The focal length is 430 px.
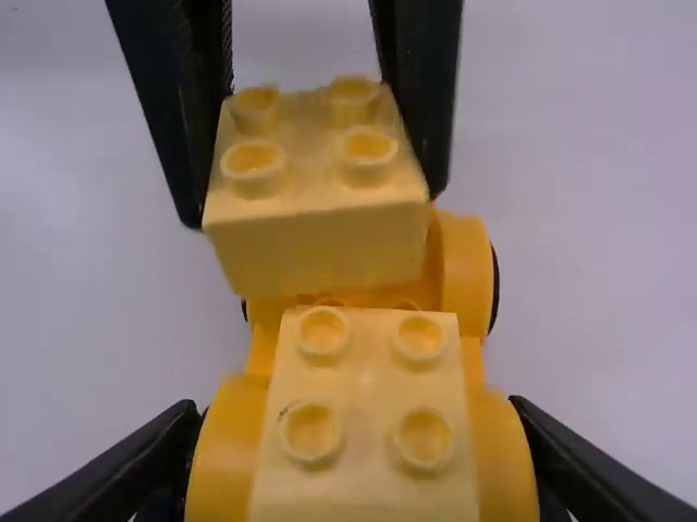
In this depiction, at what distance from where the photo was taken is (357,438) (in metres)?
0.062

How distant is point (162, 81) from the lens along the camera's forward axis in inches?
2.36

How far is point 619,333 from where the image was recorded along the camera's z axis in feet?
0.396

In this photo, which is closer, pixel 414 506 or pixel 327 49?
pixel 414 506

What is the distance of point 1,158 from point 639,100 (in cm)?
27.9

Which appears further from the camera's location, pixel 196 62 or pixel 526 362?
pixel 526 362

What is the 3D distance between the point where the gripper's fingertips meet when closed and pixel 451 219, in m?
0.052

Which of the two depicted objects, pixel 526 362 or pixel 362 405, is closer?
pixel 362 405

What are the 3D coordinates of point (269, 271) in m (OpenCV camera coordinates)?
(-0.014, 0.001, 0.074)

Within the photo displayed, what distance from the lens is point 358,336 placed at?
0.238 ft

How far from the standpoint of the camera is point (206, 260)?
5.36 inches

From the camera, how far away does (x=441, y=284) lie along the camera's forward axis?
9.3cm

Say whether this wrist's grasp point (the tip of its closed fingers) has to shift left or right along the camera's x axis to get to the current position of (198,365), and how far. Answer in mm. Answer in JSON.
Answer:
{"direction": "left", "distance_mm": 41}

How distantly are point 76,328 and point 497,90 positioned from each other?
0.198 meters

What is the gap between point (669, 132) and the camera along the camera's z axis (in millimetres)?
183

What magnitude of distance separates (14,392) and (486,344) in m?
0.125

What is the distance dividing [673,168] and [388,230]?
0.527 feet

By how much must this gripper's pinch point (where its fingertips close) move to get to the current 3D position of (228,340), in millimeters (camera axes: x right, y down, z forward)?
(-34, -14, 23)

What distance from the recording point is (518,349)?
0.385 ft

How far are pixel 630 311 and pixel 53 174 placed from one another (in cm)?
20.6

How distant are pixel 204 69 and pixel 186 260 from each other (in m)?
0.074

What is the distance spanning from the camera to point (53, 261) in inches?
5.33

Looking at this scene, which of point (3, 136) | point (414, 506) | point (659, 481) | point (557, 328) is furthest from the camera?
point (3, 136)

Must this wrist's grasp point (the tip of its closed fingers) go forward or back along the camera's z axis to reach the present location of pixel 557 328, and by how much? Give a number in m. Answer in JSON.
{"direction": "forward", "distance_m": 0.027}

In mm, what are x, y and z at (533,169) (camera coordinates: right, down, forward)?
(72, -38, 167)

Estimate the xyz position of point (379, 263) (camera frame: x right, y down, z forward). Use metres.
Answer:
(0.005, 0.000, 0.076)

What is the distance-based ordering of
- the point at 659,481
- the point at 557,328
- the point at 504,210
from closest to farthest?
the point at 659,481, the point at 557,328, the point at 504,210
